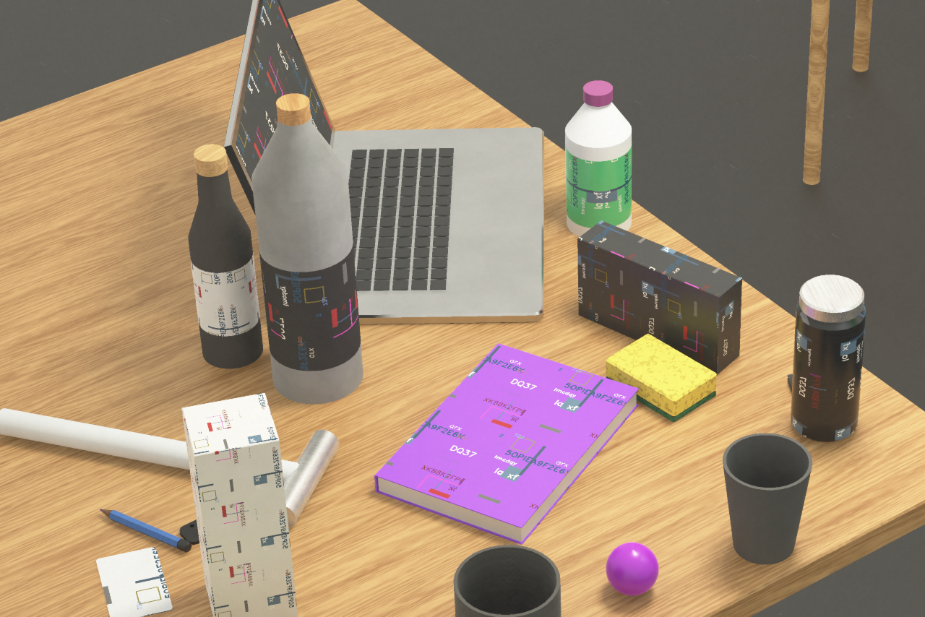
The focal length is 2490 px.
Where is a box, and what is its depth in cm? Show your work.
Pixel: (241, 507)
Endpoints: (196, 516), (285, 504)
Apparent size = sqrt((285 - 196)^2 + (516 - 504)^2) = 90 px
Real size ≈ 7.5 cm
Depth = focal length * real size / apparent size = 2490 * 7.5 / 90 = 207.5 cm
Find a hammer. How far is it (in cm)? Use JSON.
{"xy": [168, 450], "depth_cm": 229.6}
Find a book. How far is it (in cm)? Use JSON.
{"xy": [507, 443], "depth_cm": 229.0}
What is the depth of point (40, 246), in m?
2.614
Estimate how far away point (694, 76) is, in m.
4.430
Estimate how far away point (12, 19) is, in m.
4.695
